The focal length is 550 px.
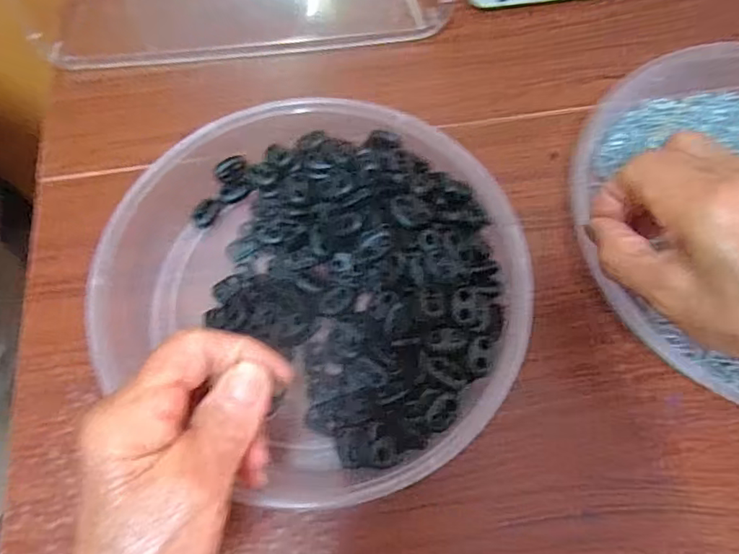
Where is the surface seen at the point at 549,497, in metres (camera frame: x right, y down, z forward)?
(0.092, 0.114, 0.284)

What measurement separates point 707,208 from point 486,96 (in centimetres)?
20.9

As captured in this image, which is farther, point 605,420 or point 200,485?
point 605,420

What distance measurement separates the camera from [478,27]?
0.416 meters

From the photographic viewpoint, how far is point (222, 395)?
212 millimetres

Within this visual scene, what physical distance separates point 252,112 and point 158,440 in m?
0.205

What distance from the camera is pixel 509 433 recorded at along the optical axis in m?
0.299

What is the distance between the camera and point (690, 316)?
0.234 meters

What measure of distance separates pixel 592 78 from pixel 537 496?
0.915ft

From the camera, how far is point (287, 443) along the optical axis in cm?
29.5

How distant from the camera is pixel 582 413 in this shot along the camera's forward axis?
0.302 m

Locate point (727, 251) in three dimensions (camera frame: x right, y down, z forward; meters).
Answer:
(0.140, -0.010, 0.218)

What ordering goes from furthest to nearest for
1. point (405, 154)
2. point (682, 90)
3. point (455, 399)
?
point (682, 90), point (405, 154), point (455, 399)

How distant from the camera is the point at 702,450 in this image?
29.4cm

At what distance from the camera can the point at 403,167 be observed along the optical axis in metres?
0.311

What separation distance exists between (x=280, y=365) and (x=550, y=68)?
302mm

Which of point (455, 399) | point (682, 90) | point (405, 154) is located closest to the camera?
point (455, 399)

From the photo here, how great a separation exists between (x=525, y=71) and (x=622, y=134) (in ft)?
0.282

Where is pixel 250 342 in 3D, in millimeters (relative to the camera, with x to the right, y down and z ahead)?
(-49, 27, 223)

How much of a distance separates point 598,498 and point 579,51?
0.302 metres

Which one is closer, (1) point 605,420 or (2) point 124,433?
(2) point 124,433

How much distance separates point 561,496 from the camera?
0.284 m
